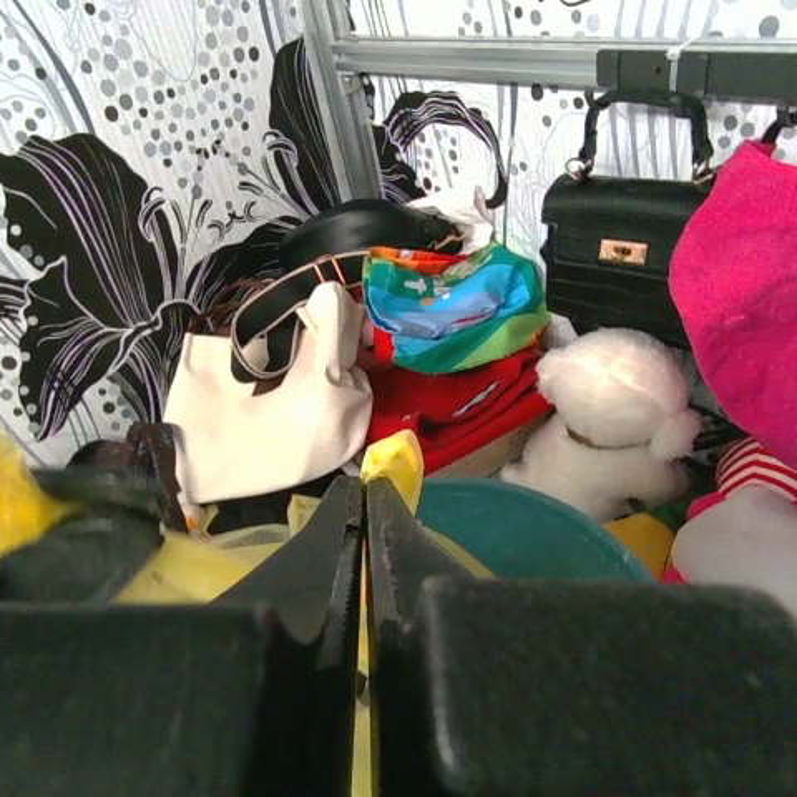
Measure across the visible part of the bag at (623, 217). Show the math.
Actual span: about 20.6 cm
Edges: (608, 325), (642, 90)
Span in pixels = sqrt((642 - 608)^2 + (325 - 90)^2) = 237 px
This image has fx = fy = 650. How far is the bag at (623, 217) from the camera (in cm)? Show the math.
Depth = focal length * actual span / span in pixels = 650 * 20.6 / 237 = 56.5 cm
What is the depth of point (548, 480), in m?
0.654
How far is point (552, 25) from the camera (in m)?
0.558
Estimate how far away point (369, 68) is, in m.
0.729
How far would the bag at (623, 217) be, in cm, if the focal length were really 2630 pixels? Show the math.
Depth = focal length * actual span / span in pixels = 2630 * 20.6 / 237 = 228.6 cm
